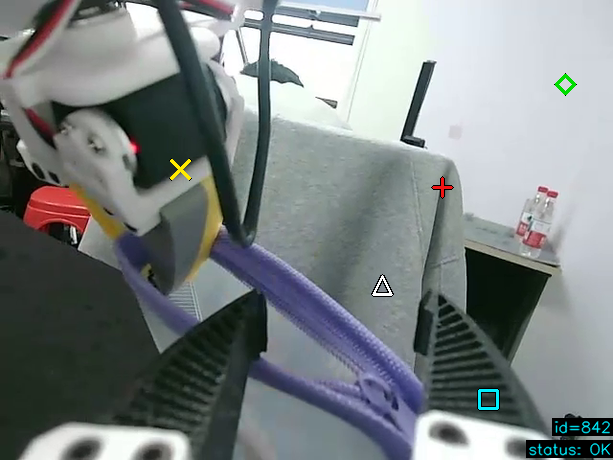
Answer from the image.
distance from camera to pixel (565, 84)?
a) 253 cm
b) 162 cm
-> b
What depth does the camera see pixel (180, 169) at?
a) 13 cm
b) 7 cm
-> a
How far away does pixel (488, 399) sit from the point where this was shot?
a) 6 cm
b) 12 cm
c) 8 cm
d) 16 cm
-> c
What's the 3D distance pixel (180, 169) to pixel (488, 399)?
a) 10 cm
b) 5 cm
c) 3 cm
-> a
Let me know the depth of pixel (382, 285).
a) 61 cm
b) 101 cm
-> a
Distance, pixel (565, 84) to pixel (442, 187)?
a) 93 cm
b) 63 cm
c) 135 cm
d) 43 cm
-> c
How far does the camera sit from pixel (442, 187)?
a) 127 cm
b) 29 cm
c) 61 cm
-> c
